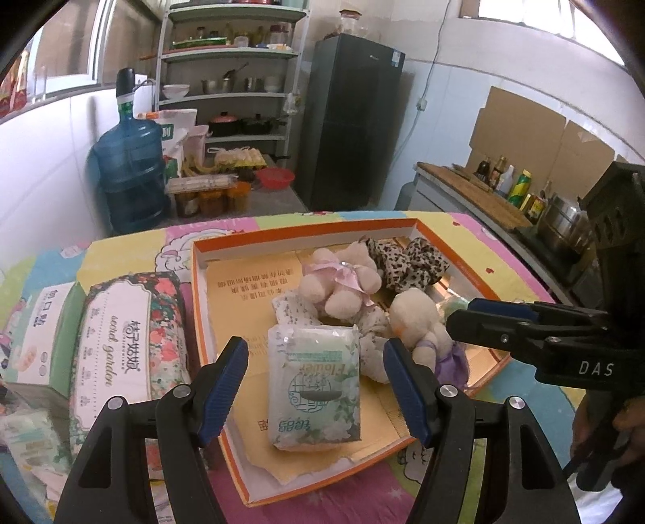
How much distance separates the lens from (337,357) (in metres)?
0.144

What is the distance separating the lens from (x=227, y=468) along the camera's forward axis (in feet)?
0.383

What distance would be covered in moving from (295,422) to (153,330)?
0.328 feet

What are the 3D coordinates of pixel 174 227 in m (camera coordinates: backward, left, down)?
(-0.296, 0.195, -0.067)

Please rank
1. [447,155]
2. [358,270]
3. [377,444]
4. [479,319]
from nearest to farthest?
1. [479,319]
2. [377,444]
3. [358,270]
4. [447,155]

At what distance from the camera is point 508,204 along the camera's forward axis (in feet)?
3.143

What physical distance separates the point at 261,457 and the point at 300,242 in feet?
0.713

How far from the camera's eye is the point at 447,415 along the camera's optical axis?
6.4 centimetres

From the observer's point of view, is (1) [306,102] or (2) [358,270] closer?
(2) [358,270]

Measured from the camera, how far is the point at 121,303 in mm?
128

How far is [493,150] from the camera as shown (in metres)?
1.080

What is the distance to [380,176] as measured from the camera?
2072 mm

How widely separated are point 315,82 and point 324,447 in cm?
214.0

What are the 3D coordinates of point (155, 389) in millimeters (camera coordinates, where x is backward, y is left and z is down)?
(-100, 85, 59)

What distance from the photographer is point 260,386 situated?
162 millimetres

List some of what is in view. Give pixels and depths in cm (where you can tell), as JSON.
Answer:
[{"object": "orange-rimmed box", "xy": [300, 235], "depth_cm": 27.4}, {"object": "green-and-white carton", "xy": [44, 335]}, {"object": "floral tissue pack", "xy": [128, 343], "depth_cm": 11.1}]

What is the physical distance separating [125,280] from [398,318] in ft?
0.672

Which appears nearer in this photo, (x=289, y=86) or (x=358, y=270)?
(x=358, y=270)
